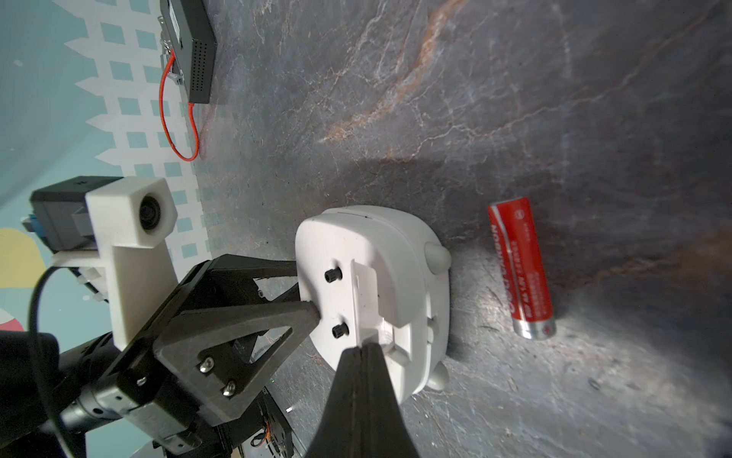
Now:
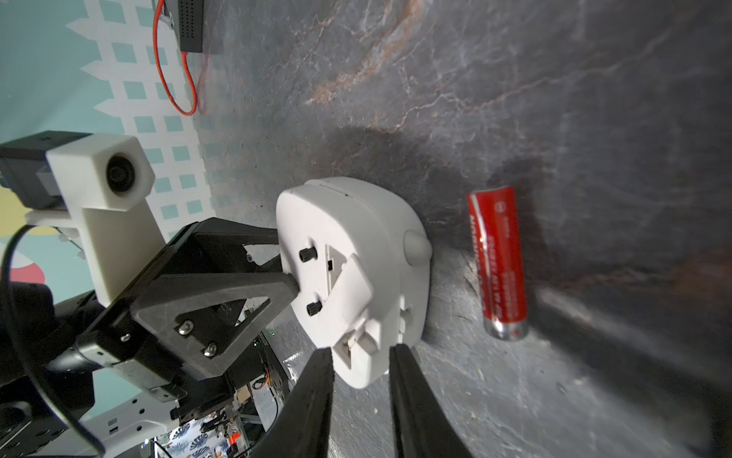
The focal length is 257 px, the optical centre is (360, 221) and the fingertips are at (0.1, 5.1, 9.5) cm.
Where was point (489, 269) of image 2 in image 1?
[514, 271]
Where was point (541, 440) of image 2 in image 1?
[581, 444]
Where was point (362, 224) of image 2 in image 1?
[387, 238]
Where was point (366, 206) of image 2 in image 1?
[388, 224]
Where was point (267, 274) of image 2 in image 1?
[288, 303]
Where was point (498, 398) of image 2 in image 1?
[532, 407]
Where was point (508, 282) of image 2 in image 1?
[533, 282]
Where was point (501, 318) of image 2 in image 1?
[531, 318]
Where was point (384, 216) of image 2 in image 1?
[405, 231]
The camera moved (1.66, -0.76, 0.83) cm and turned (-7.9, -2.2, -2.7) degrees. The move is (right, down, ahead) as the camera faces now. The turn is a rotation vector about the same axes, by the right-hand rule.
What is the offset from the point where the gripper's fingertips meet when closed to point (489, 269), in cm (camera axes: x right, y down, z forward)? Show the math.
Same point in image 1: (514, 271)
Lens distortion: small
Without the rotation = (514, 271) rotated by (7.9, 2.2, 2.7) degrees = (523, 243)
Parallax in x = 523 - 489 = 34 px
Pixels from centre = 523 - 360 = 163 px
Depth = (focal length · move right - pixels from centre · move ahead) / parallax = (257 · 1.66 - 163 · 0.83) / 34 = (426.62 - 135.29) / 34 = 291.33 / 34 = 8.6 cm
Right of the camera = (x - centre x) · depth / focal length = (489 - 360) · 8.6 / 257 = 4.3 cm
Down from the camera = (y - centre y) · depth / focal length = (269 - 221) · 8.6 / 257 = 1.6 cm
From the fingertips = (right, down, depth) - fingertips = (4.3, 1.6, 8.6) - (0.1, 5.1, 9.5) = (4.2, -3.5, -0.9) cm
Between the fingers? no
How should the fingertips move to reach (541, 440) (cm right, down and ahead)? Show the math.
Same point in image 1: (581, 444)
Lens distortion: small
Without the rotation = (581, 444) rotated by (7.9, 2.2, 2.7) degrees = (565, 403)
Parallax in y = 403 - 440 = -37 px
Pixels from centre = 403 - 221 = 182 px
Depth = (focal length · move down - pixels from centre · move ahead) / parallax = (257 · (-0.76) - 182 · 0.83) / (-37) = (-195.32 - 151.06) / (-37) = -346.38 / (-37) = 9.4 cm
Right of the camera ≈ 6.6 cm
Down from the camera ≈ 7.5 cm
From the fingertips = (right, down, depth) - fingertips = (6.6, 7.5, 9.4) - (0.1, 5.1, 9.5) = (6.5, 2.4, -0.1) cm
Between the fingers? no
